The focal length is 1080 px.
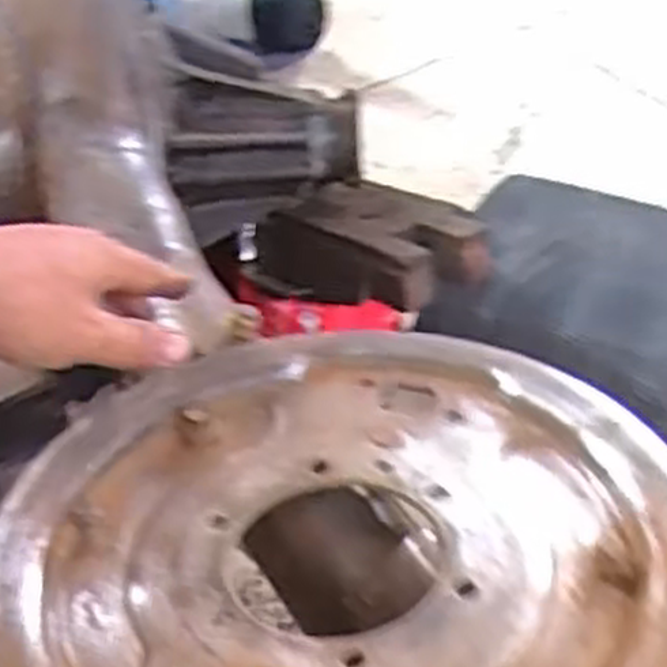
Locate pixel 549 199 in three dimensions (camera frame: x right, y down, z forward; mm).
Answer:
(204, -124, 1067)

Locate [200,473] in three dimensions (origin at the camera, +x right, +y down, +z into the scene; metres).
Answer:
(-0.063, 0.067, 0.507)

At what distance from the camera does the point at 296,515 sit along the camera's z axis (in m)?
0.494

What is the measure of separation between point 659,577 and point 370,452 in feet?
0.469

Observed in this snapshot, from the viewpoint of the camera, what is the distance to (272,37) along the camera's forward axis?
136.1cm

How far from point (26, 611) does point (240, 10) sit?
3.509 feet

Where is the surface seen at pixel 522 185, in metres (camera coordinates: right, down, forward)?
(0.183, -0.140, 1.096)

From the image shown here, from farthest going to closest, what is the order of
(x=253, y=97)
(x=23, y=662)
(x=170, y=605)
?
(x=253, y=97) > (x=170, y=605) > (x=23, y=662)

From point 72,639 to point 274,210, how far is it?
515mm

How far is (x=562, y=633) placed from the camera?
413mm

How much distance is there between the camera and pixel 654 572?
42.4 centimetres

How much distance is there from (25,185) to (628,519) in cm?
42.8

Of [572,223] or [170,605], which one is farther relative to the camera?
[572,223]

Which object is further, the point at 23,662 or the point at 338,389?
the point at 338,389

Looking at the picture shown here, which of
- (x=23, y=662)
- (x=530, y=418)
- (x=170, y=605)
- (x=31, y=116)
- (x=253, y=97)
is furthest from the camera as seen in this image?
(x=253, y=97)

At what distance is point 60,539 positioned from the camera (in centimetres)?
46.1

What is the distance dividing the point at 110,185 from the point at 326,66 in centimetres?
84.0

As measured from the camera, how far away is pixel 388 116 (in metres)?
1.383

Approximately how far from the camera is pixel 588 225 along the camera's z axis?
39.74 inches

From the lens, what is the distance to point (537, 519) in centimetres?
48.0

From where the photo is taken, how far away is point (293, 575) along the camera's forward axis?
49.8 centimetres

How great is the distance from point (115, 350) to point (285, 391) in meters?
0.094

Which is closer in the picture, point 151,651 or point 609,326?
point 151,651
